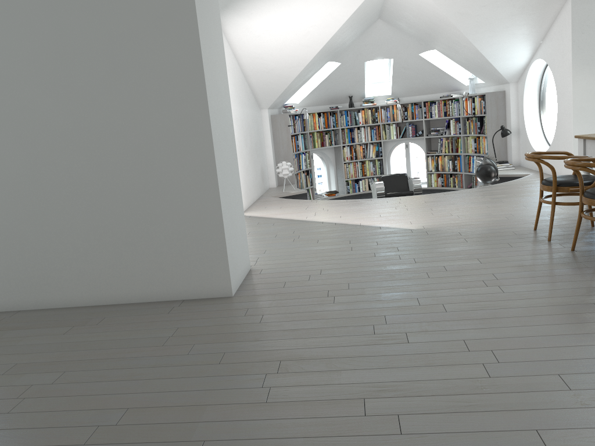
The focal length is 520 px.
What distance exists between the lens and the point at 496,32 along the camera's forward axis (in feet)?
24.5

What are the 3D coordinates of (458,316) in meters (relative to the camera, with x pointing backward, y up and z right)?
(-2.99, -0.63, 0.93)

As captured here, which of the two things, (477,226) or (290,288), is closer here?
(290,288)

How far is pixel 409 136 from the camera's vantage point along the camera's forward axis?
444 inches

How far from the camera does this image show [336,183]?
11759 mm

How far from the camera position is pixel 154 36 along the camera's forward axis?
347 centimetres

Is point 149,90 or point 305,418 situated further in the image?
point 149,90

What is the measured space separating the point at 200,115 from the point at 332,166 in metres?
8.32

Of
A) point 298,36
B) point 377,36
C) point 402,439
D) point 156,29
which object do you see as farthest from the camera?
point 377,36

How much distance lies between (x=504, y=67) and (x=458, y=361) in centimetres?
725

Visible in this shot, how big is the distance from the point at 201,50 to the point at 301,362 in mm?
2131

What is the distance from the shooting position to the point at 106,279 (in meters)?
3.82

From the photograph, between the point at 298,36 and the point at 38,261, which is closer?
the point at 38,261

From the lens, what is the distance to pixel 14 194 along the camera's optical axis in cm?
377

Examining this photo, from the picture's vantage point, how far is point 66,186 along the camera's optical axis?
146 inches

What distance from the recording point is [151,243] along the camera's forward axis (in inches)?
147

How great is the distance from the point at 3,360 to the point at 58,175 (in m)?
1.32

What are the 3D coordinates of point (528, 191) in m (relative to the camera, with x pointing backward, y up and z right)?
(-6.70, 0.21, 3.01)

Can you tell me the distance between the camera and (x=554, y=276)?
348cm

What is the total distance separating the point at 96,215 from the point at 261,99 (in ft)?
19.2

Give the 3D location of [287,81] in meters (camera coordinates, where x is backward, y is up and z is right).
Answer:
(-8.57, 2.10, -0.17)

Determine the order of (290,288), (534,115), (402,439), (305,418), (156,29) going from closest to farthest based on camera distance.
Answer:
(402,439)
(305,418)
(156,29)
(290,288)
(534,115)

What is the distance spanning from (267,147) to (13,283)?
624cm
